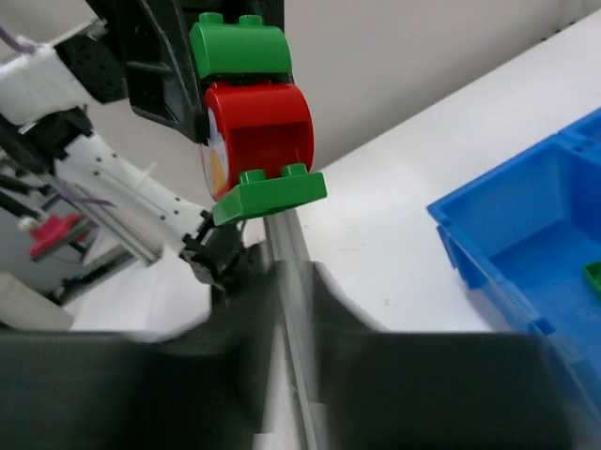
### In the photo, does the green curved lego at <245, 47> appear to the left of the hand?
Yep

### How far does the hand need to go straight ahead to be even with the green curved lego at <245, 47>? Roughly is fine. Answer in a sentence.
To be level with the green curved lego at <245, 47>, the gripper must still advance 54 millimeters.

